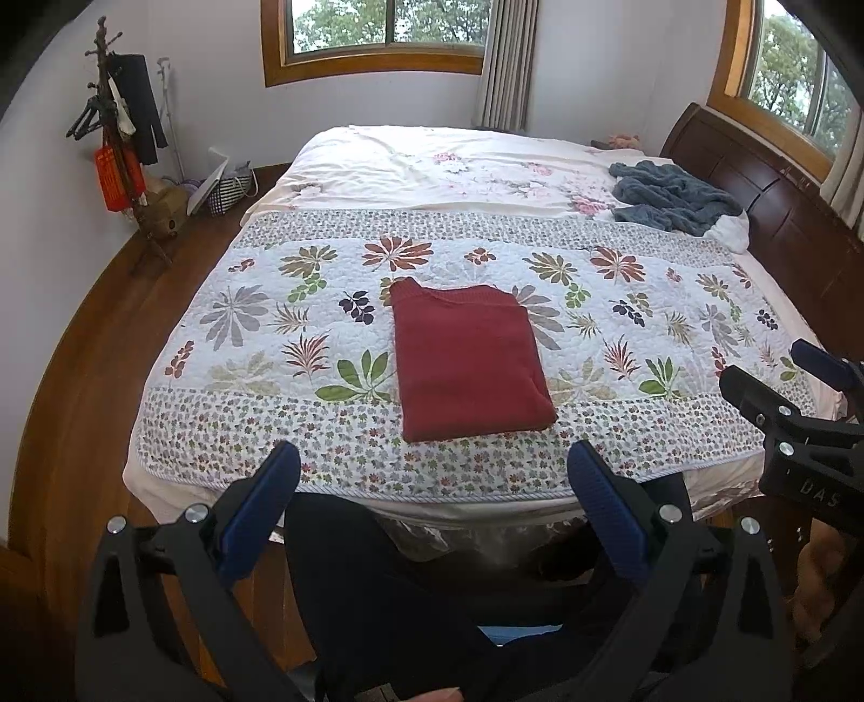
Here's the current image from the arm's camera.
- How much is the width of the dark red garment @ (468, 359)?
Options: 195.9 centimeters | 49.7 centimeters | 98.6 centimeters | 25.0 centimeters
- 25.0 centimeters
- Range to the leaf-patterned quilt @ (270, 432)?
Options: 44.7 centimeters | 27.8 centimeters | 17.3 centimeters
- 44.7 centimeters
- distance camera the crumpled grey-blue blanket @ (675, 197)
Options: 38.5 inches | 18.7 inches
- 38.5 inches
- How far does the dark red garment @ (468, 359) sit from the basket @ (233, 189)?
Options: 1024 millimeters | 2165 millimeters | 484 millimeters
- 2165 millimeters
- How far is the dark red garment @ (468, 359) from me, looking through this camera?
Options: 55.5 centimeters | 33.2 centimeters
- 55.5 centimeters
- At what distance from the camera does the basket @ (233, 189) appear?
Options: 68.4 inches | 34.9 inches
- 68.4 inches
